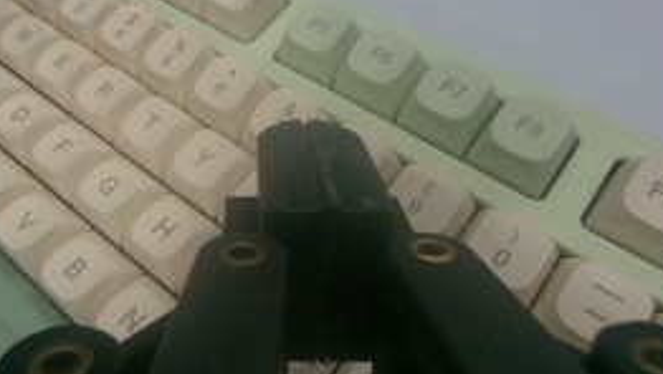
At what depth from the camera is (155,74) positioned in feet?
0.461

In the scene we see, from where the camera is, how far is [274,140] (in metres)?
0.100

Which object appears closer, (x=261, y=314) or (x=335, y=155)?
(x=261, y=314)

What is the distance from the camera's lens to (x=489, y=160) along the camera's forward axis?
0.417 ft

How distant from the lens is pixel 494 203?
12.5 cm

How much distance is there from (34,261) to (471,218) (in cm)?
9.7

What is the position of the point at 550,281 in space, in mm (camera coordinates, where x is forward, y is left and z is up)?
(113, -42, -18)

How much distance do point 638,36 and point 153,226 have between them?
168 millimetres

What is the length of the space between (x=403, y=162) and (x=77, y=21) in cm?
10.2

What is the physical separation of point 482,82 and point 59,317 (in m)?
0.107

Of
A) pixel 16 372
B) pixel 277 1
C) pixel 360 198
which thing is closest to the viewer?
pixel 16 372

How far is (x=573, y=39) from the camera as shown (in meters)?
0.192

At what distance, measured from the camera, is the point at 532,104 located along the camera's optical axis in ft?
0.414

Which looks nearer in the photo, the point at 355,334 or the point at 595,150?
the point at 355,334

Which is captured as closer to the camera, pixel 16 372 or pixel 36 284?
pixel 16 372

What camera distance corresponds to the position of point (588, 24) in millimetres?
195

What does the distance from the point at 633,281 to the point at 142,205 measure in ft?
0.341

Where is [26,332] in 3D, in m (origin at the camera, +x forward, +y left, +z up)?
(0.110, 0.064, -0.031)

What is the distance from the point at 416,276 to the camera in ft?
0.232

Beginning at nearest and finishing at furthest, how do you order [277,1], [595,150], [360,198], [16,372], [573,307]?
[16,372]
[360,198]
[573,307]
[595,150]
[277,1]

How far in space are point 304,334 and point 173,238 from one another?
0.049 meters

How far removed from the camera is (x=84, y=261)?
117 mm

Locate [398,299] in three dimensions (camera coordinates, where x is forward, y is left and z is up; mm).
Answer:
(71, -8, -14)
